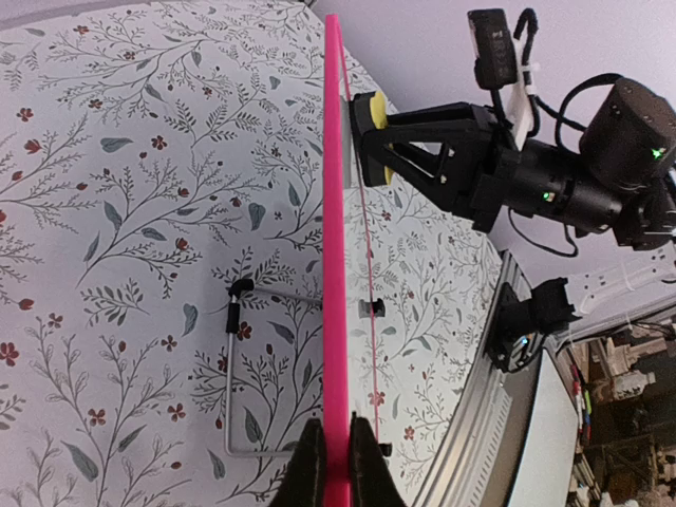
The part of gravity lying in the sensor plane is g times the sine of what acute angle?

approx. 46 deg

